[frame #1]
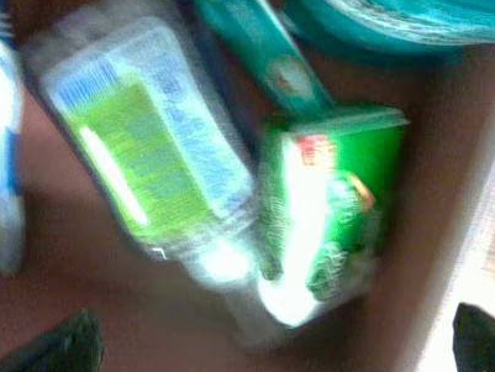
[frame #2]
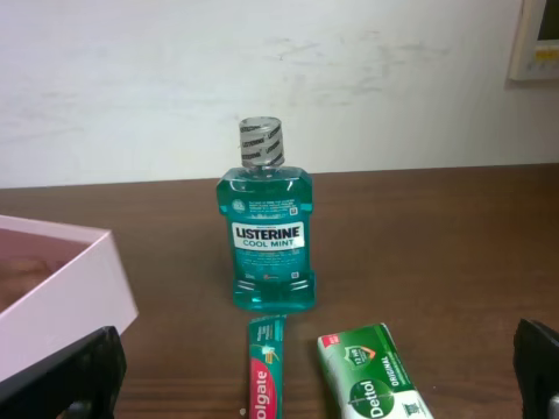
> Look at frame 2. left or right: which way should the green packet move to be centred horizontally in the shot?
left
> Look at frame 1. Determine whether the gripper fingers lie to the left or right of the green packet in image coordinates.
left
